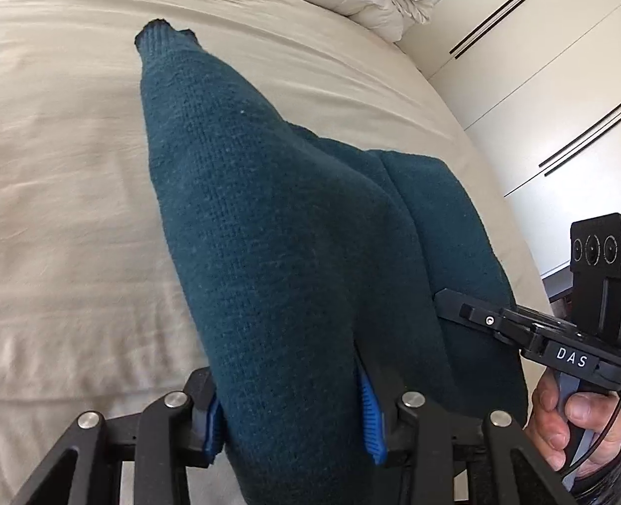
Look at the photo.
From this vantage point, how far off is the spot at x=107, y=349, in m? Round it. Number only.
0.14

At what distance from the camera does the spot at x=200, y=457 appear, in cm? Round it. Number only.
6

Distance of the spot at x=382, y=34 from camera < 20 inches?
no

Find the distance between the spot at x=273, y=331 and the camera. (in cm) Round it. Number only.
8

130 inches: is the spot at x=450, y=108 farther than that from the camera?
no

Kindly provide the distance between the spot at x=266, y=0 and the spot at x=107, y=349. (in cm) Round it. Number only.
89

